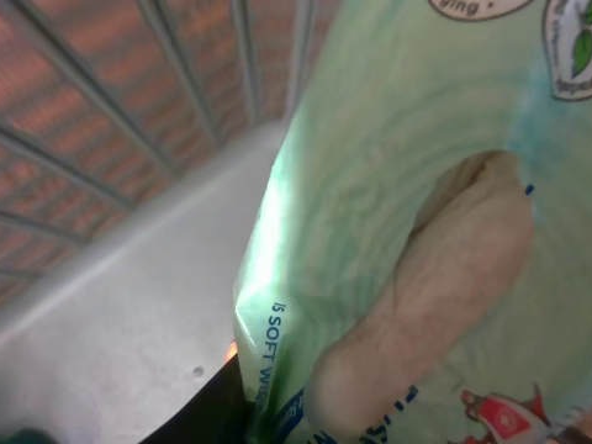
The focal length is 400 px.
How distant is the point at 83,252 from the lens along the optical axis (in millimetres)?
281

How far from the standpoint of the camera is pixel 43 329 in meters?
0.283

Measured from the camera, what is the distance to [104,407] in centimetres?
27.8

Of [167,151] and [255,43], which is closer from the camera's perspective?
[255,43]

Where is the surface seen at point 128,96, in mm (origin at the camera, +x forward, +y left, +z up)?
(183, 73, 55)

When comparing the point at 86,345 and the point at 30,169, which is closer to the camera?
the point at 30,169

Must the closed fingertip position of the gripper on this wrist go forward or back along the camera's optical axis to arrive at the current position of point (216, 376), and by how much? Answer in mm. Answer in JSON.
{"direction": "back", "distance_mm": 17}

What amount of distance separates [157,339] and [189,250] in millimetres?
65

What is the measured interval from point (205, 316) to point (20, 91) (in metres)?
0.185

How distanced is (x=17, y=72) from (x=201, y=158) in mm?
148

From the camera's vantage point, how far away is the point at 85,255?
0.933 feet

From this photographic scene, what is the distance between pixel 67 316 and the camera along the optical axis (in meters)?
0.285

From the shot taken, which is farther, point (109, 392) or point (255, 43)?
point (109, 392)

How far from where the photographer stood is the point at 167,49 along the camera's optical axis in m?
0.174

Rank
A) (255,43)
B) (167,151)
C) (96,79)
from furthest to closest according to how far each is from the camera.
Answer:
(167,151) > (255,43) > (96,79)

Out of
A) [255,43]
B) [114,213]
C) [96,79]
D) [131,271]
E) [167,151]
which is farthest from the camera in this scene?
[131,271]

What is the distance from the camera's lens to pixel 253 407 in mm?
71

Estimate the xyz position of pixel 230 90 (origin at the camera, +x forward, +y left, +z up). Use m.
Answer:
(0.233, 0.037, 0.075)

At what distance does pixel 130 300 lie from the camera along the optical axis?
11.35 inches

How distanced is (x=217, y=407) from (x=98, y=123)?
15.8cm

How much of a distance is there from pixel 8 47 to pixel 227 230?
183 millimetres

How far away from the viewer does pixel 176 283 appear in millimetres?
292

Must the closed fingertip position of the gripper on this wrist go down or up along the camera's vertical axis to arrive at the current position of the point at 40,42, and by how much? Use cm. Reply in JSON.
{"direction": "up", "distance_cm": 9.1}

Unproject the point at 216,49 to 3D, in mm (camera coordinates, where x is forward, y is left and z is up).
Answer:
(194, 37, 82)

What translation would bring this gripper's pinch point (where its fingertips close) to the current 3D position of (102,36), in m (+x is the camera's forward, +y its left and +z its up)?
(0.053, 0.076, 0.100)

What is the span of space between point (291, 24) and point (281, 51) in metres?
0.022

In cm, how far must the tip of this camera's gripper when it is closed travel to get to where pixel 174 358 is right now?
21.9
